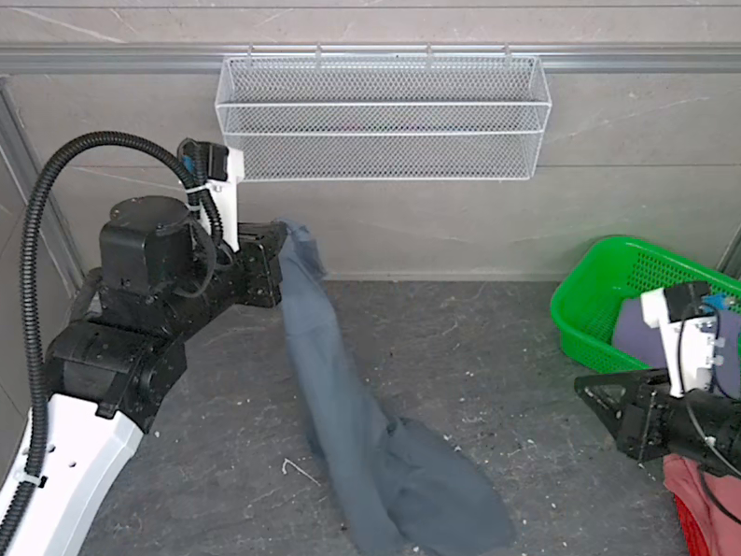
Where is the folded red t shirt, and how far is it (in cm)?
(692, 525), 88.8 cm
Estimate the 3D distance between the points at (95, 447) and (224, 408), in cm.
61.4
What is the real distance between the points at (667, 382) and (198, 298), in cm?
38.7
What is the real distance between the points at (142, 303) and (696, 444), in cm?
43.8
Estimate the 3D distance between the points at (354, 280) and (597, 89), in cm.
49.8
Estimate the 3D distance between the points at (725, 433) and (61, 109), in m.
0.960
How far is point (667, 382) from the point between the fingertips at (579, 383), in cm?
10.8
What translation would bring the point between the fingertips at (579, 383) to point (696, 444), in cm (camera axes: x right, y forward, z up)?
5.7, -11.6, -4.0
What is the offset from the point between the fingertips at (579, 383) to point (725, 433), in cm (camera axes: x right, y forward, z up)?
7.6, -12.3, -3.0
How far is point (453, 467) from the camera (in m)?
0.974
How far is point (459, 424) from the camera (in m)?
1.044
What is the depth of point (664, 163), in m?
1.075
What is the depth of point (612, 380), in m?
0.595
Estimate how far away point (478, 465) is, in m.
0.989
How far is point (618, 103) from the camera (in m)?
1.006
